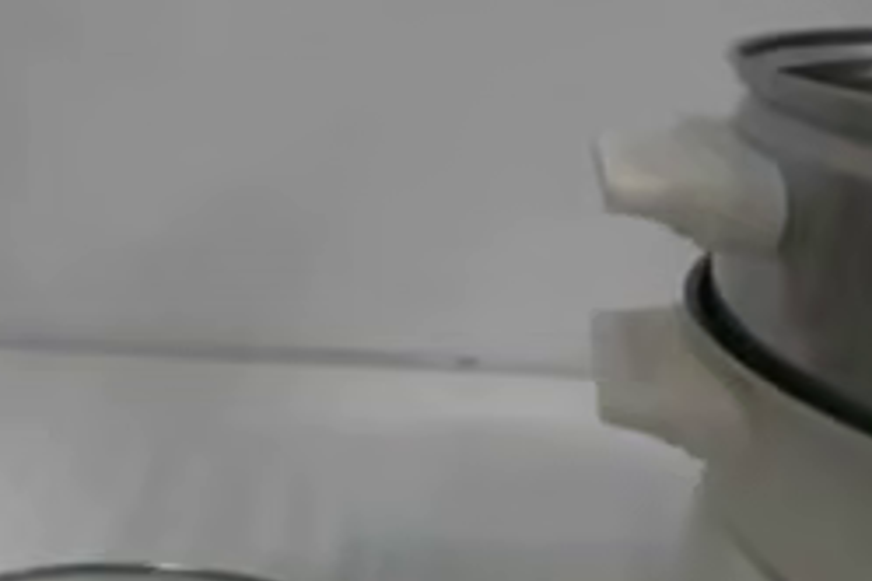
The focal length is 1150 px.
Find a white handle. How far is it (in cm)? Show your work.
Pixel: (684, 173)
Opposite edges: (604, 185), (782, 185)
Size in the image = 782 - 604 = 178 px
Actual size ~ 4.4 cm
Distance = focal length * actual size / size in the image = 1150 * 4.4 / 178 = 28.4 cm
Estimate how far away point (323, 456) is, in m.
0.583
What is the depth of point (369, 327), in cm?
69.1
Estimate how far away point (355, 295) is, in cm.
68.4
